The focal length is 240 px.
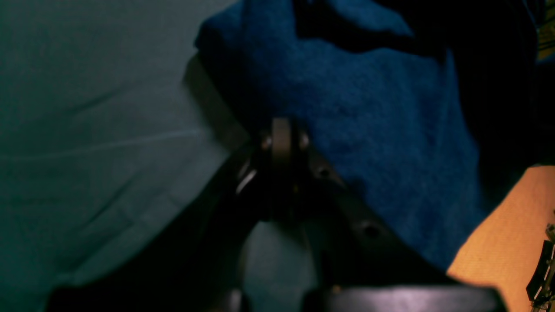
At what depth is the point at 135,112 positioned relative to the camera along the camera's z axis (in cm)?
13.0

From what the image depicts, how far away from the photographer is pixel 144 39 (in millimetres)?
136

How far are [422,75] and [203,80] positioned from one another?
0.518 ft

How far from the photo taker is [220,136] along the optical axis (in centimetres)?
14.1

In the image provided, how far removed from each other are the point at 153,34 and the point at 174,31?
0.012m

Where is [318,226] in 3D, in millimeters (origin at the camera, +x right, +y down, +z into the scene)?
(13, 25, 87)

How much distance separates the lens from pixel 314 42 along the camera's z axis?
13.2 cm

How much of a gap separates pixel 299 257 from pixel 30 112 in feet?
0.538

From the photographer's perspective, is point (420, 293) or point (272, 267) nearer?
point (420, 293)

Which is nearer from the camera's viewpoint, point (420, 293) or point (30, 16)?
point (420, 293)

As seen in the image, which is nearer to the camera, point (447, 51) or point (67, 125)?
point (67, 125)

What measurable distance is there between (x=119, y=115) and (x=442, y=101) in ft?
0.701

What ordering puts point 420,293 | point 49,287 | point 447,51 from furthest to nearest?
point 447,51 → point 49,287 → point 420,293

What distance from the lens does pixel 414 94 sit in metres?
0.171

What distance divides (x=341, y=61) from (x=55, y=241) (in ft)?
0.578

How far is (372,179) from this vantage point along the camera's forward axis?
139 mm

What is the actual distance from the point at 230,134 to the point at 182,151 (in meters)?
0.029

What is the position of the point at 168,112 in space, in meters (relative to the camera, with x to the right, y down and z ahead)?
(-0.065, -0.026, 0.135)

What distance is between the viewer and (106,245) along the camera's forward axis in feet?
0.389

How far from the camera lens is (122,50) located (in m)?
0.132

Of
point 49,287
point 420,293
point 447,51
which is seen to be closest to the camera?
point 420,293

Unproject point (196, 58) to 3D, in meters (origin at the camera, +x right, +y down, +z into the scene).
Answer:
(-0.052, -0.061, 0.143)

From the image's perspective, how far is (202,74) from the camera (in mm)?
143
